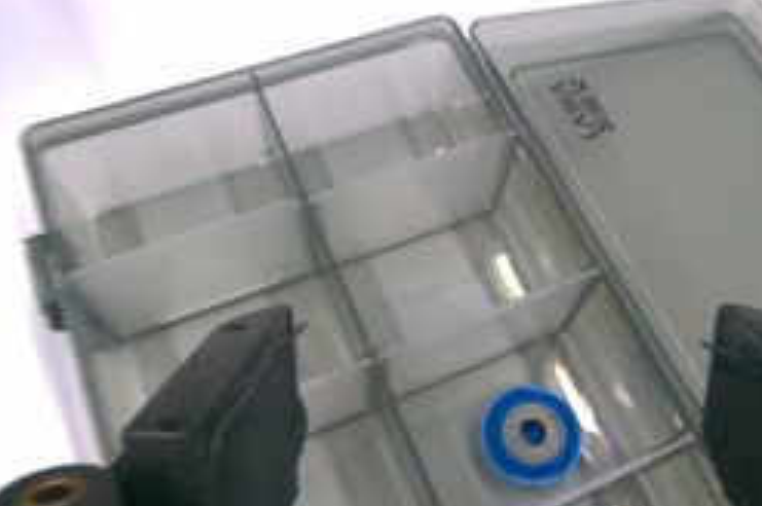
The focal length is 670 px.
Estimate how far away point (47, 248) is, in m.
0.169
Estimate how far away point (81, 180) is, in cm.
19.8
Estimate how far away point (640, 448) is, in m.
0.201
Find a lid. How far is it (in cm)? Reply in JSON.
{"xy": [745, 202], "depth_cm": 23.7}
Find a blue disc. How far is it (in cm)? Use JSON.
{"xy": [529, 427], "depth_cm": 19.7}
